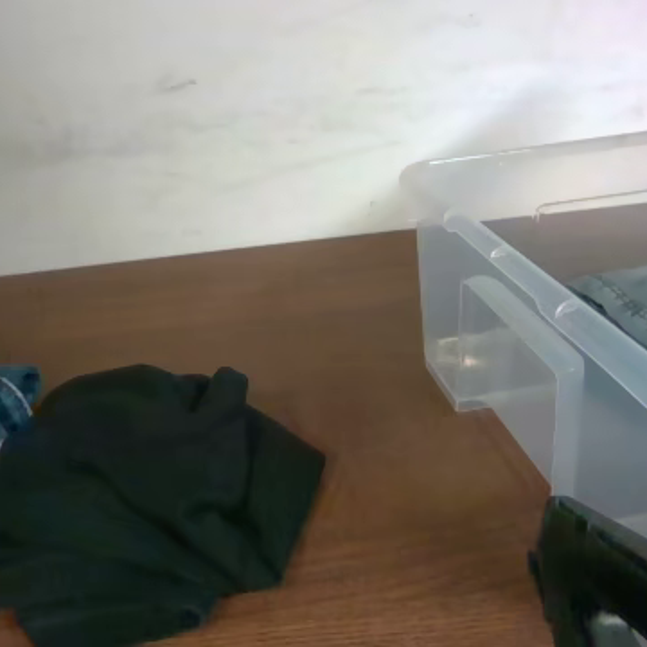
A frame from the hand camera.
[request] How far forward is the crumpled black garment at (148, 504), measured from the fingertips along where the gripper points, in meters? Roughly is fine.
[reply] ~0.15 m
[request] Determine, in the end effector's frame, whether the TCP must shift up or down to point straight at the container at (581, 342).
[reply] down
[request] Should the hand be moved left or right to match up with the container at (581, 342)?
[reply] right
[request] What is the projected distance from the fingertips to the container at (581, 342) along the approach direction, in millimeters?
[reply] ~109 mm
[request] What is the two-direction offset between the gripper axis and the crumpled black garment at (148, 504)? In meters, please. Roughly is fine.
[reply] 0.05 m to the left; 0.14 m down
